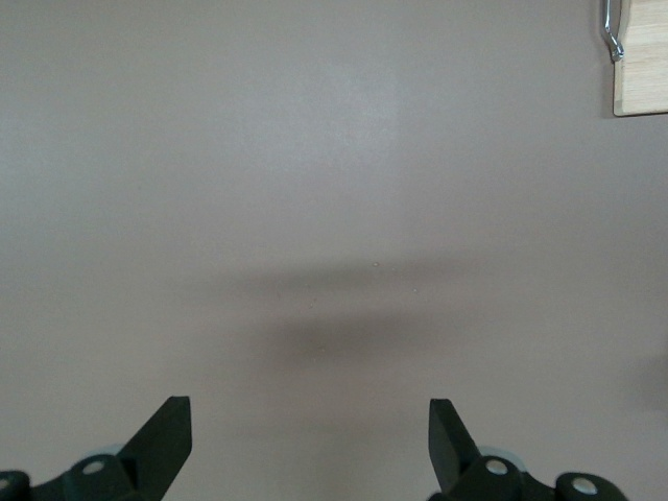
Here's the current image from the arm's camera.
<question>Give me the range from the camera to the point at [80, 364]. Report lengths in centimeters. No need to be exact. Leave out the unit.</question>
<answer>53</answer>
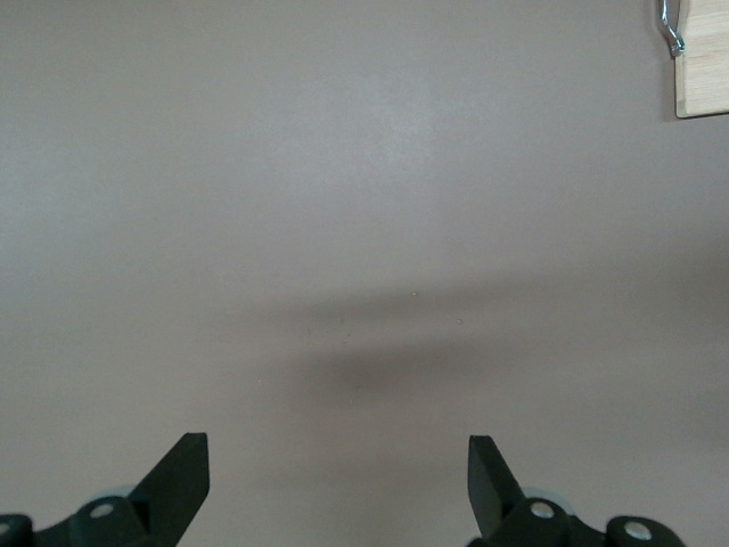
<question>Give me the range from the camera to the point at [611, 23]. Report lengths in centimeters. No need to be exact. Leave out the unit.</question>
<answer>44</answer>
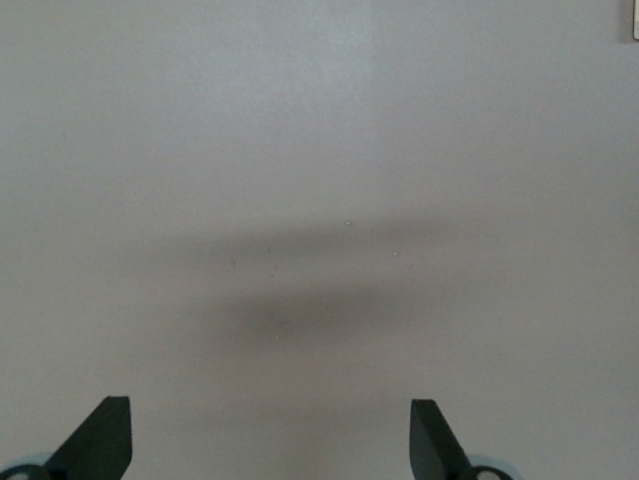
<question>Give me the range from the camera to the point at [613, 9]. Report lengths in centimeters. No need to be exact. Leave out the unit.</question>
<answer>46</answer>
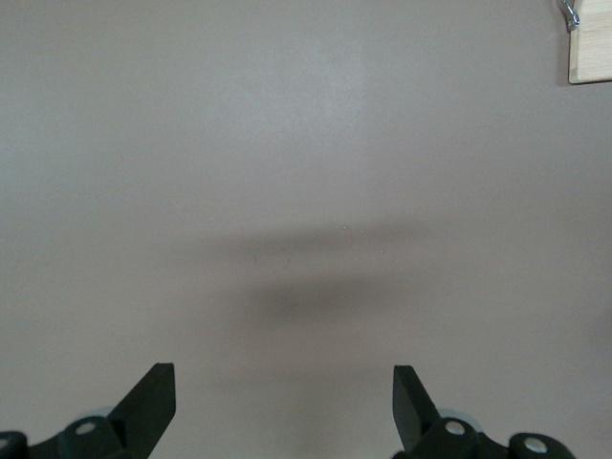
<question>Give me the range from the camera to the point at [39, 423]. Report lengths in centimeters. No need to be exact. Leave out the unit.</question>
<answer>56</answer>
